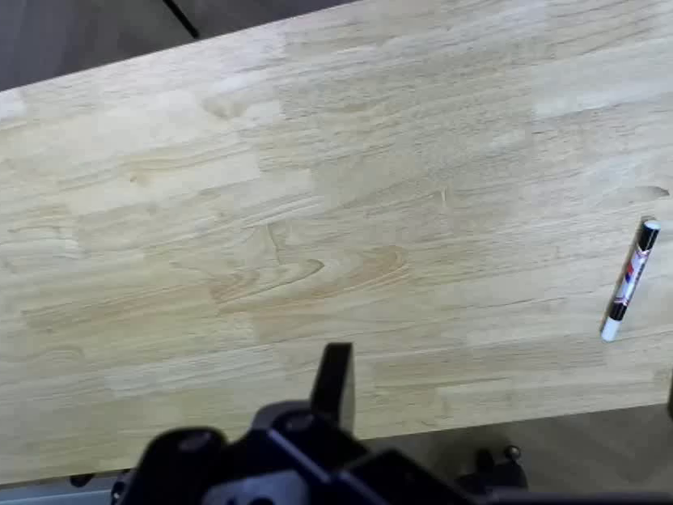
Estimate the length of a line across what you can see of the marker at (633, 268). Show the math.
Real size ≈ 15.0 cm
Edges: (605, 340), (653, 219)
Size in the image = √((653 − 605)² + (340 − 219)²) = 130 px
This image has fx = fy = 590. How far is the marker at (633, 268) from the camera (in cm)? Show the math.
Distance from the camera = focal length × real size ÷ size in the image = 590 × 15.0 ÷ 130 = 68.1 cm
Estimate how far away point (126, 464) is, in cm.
87.1
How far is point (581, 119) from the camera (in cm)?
57.3
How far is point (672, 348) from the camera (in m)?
0.70
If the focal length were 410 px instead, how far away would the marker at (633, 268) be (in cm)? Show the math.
Distance from the camera = focal length × real size ÷ size in the image = 410 × 15.0 ÷ 130 = 47.3 cm
